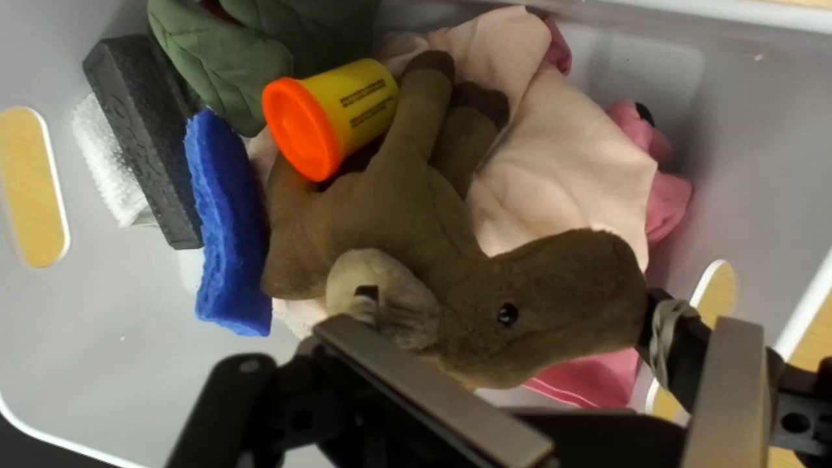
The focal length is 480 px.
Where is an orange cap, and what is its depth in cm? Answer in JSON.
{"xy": [299, 124], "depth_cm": 20.8}
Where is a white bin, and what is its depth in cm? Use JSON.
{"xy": [111, 353], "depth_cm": 35.6}
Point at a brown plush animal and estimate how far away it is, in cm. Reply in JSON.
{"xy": [541, 304], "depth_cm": 14.2}
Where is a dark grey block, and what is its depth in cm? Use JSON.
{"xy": [140, 90], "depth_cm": 26.7}
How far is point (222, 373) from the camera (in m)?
0.100
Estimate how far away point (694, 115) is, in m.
0.271
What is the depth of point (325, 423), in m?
0.113
